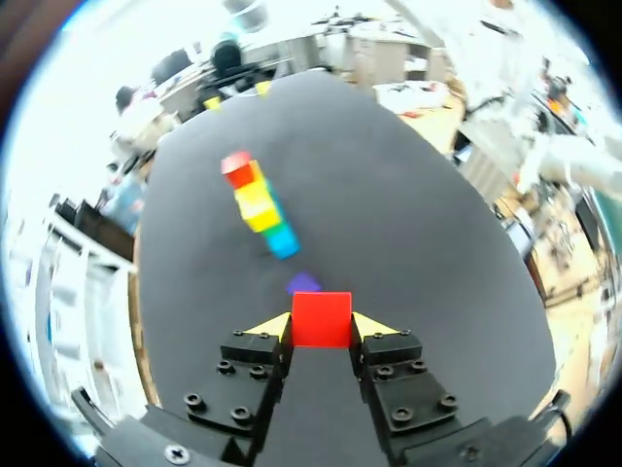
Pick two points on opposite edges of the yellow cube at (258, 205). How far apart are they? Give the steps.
Real size ≈ 3.6 cm
Opposite edges: (241, 213), (272, 200)
Apparent size = sqrt((272 - 241)^2 + (213 - 200)^2) = 34 px
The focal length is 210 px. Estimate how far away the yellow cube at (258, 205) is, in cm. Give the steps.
Distance = focal length * real size / apparent size = 210 * 3.6 / 34 = 22.2 cm
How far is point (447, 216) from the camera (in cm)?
27.8
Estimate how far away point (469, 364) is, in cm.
17.8
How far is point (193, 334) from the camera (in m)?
0.239
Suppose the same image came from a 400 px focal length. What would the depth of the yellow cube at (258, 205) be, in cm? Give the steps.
Distance = focal length * real size / apparent size = 400 * 3.6 / 34 = 42.4 cm
